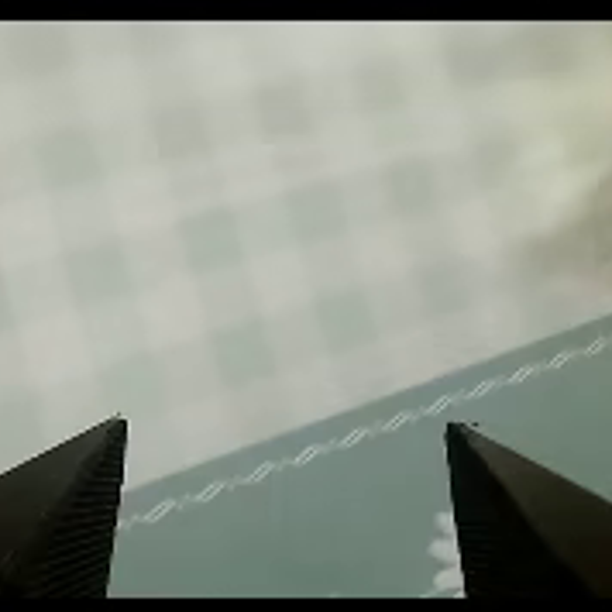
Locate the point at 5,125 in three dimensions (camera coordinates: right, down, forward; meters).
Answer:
(-0.198, -0.119, 0.545)

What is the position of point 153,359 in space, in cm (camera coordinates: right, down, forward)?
(-10.1, 3.5, 54.6)

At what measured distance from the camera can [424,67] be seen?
636 millimetres

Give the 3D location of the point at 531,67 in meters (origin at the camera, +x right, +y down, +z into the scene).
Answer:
(0.179, -0.190, 0.661)

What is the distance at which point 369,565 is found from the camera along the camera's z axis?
0.556m

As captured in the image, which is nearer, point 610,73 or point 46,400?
point 46,400

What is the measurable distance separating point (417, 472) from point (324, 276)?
0.153 meters

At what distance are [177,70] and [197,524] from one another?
0.314 m

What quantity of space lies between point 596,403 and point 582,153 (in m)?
0.200

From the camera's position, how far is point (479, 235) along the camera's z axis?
62.7 centimetres

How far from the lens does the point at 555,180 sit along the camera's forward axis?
653mm

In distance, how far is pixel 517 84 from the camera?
2.151 ft

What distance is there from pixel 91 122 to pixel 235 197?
109 mm

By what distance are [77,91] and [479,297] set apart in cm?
32.3

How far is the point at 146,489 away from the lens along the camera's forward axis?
0.528 meters

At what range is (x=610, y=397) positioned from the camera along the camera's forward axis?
634 millimetres

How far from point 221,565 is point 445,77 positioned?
0.395 m

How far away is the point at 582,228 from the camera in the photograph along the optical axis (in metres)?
0.653

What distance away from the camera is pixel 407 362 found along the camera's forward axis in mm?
595
